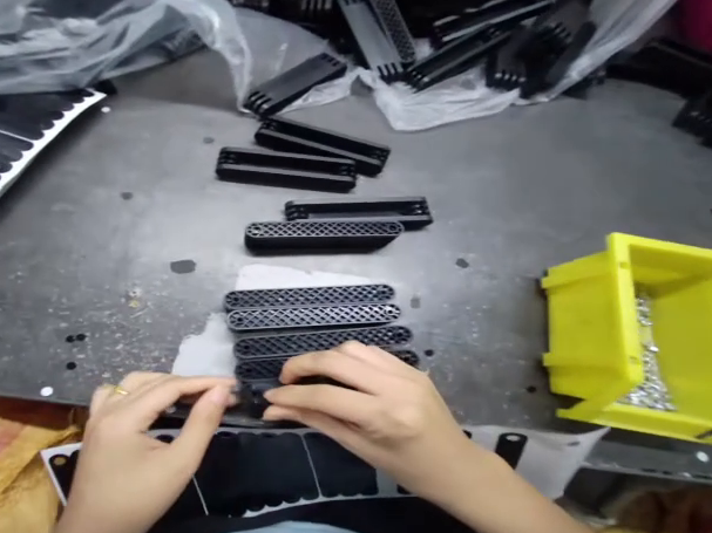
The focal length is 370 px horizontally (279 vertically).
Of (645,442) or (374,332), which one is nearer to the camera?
(374,332)

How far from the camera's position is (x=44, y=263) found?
0.26 meters

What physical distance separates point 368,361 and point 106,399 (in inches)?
7.08

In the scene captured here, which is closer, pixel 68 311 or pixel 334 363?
pixel 334 363

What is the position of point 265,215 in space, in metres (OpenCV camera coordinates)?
(-0.085, -0.063, 0.340)

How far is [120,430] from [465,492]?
0.20m

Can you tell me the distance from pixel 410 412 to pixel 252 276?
0.601ft

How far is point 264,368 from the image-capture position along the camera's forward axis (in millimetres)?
256

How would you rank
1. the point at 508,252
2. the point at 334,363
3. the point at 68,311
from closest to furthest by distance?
the point at 334,363 < the point at 68,311 < the point at 508,252

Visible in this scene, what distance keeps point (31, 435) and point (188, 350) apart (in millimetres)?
203

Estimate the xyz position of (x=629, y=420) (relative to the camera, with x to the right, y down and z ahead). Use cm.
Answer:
(18.6, 14.4, 31.8)

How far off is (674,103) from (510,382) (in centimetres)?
49.5

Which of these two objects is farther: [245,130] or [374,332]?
[245,130]

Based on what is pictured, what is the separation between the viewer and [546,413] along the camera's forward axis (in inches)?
13.69

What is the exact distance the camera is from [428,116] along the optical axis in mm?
445

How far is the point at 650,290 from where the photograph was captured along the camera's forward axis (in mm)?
416

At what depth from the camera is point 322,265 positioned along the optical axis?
1.116ft

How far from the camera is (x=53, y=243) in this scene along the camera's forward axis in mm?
272

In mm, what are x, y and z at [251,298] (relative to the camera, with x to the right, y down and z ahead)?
(-80, 32, 274)

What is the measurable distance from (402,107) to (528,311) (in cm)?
30.4

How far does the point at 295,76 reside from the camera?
0.40m

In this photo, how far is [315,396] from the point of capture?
0.21m

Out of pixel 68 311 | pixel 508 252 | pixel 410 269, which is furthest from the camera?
pixel 508 252
